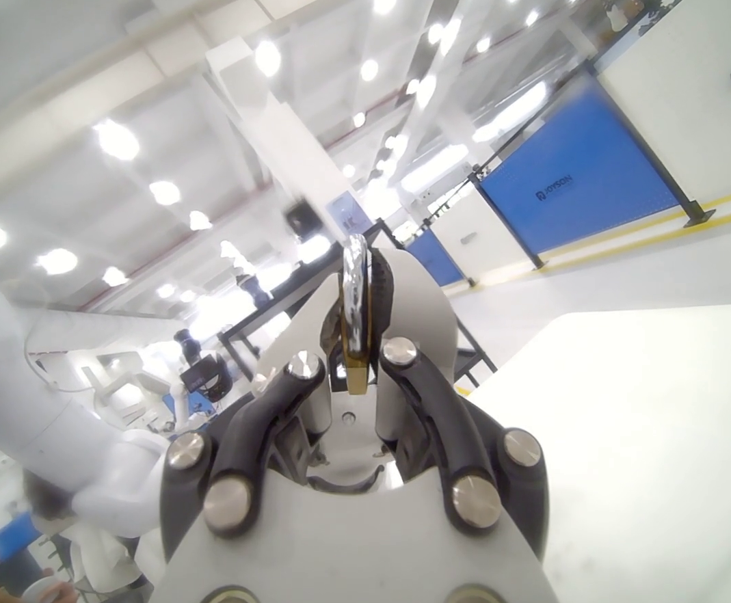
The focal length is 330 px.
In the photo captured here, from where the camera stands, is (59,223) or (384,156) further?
(384,156)

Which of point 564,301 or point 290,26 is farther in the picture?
point 290,26

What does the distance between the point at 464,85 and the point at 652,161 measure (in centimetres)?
528.7

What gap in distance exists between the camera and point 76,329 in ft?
17.133

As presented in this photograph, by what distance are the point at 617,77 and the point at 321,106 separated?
4.299m

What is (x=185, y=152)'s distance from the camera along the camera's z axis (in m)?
4.273

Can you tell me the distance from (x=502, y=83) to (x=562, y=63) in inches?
44.53

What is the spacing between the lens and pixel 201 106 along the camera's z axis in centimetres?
384.0

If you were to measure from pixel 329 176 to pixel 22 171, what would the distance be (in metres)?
3.152

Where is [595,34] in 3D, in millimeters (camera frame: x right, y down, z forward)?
(4279, -4940, 5405)

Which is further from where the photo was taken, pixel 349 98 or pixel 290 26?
pixel 349 98

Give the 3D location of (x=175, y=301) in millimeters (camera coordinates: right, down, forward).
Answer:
(-3704, -17, 6336)

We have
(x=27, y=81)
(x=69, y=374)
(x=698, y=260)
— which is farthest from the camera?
(x=69, y=374)

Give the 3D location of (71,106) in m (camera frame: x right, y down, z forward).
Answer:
(-2.875, -1.886, 2.881)

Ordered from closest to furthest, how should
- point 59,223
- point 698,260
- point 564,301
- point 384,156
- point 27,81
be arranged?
point 698,260
point 564,301
point 27,81
point 59,223
point 384,156

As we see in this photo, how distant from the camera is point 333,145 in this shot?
229.27 inches

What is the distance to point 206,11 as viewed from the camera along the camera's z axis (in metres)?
3.074

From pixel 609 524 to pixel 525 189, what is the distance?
9.693ft

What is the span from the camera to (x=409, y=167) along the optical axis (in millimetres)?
6521

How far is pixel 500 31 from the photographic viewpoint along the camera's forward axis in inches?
206.77

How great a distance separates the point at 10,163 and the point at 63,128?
23.75 inches

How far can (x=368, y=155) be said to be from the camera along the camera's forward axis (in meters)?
6.100

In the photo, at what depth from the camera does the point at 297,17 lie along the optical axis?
10.798 feet
